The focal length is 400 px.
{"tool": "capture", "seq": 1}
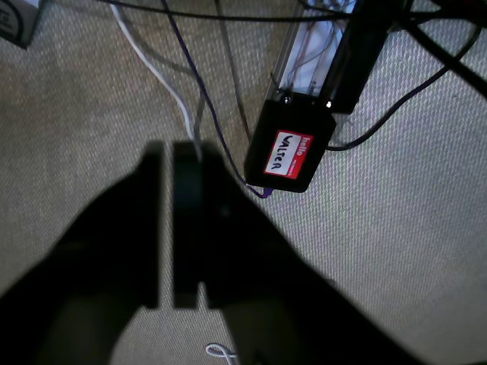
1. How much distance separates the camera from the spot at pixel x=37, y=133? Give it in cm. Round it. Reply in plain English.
About 55 cm from the camera.
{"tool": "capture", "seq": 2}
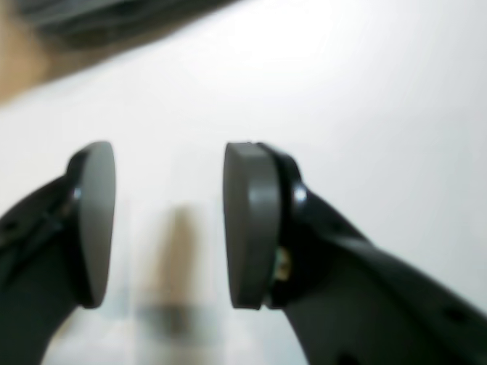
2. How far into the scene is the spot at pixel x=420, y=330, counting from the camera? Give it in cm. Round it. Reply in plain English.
Close to 6 cm.
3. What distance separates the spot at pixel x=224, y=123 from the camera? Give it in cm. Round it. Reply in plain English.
16 cm.
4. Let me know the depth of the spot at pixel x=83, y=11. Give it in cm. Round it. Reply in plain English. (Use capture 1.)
About 46 cm from the camera.
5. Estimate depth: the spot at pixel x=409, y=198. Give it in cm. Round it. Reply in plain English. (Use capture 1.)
Around 64 cm.
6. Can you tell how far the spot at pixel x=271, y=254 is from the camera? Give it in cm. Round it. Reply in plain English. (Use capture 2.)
That's 9 cm.
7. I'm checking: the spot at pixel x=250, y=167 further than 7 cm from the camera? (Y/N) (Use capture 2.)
Y.
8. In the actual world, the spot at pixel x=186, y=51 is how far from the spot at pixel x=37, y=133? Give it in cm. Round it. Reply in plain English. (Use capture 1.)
Roughly 25 cm in a straight line.
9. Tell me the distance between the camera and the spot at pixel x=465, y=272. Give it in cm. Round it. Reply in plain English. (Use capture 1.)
74 cm from the camera.
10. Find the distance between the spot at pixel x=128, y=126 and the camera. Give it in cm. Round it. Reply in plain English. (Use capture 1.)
It's roughly 56 cm from the lens.
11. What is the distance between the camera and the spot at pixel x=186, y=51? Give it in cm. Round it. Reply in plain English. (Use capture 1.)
That's 51 cm.
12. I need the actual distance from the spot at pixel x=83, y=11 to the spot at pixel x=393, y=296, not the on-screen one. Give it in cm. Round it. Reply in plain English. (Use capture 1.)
Straight line: 70 cm.
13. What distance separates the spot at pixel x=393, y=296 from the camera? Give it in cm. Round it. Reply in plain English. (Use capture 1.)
77 cm from the camera.
